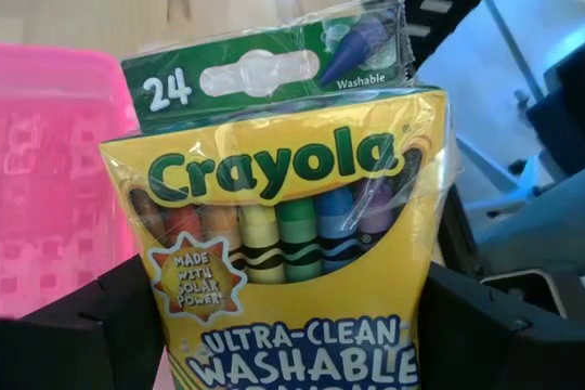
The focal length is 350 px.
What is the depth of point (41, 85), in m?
0.222
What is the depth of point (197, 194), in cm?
7.2
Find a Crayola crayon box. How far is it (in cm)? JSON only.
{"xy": [283, 198], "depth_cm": 7.1}
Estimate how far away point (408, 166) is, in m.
0.070
